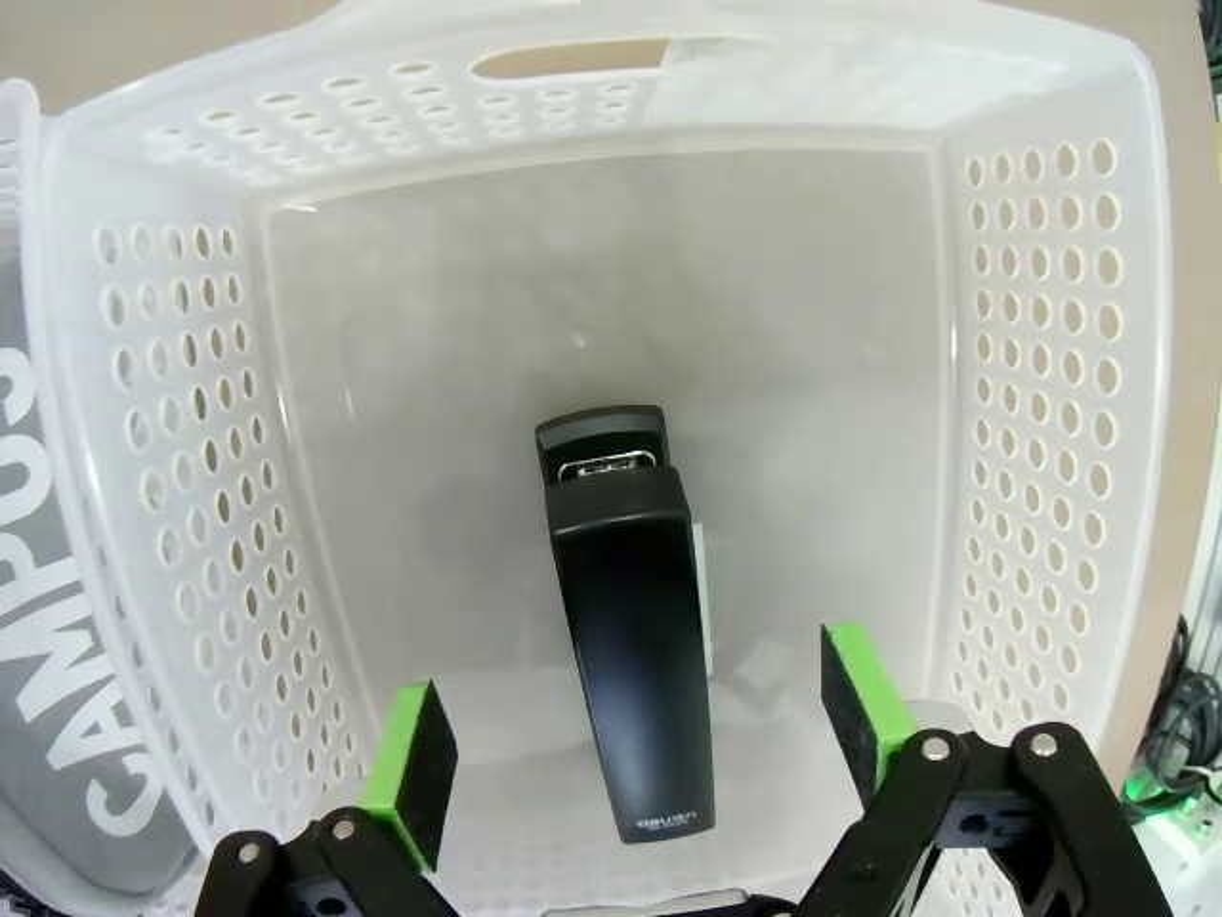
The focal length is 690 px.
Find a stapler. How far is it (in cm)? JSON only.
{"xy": [632, 642], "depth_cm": 13.8}
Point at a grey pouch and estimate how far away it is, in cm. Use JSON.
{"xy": [48, 650], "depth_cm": 14.4}
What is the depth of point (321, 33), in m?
0.083
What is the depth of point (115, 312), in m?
0.106
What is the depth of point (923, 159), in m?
0.162
